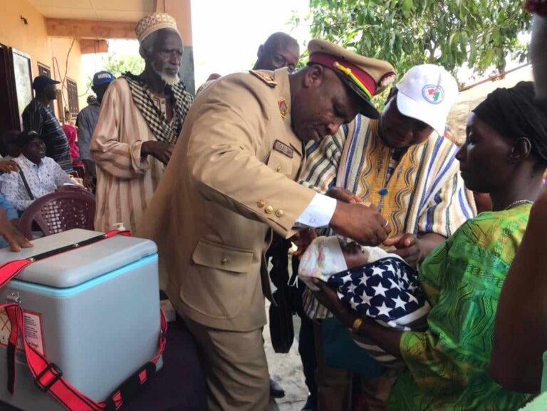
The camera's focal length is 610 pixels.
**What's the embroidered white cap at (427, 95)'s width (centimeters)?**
21.5 cm.

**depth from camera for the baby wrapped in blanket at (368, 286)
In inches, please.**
65.3 in.

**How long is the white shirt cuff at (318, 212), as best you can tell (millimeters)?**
111 mm.

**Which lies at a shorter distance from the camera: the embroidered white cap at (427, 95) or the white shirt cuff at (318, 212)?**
The white shirt cuff.

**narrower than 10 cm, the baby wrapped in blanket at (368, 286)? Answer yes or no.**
No.

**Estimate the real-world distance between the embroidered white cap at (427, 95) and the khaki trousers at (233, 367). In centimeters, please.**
109.8 cm.

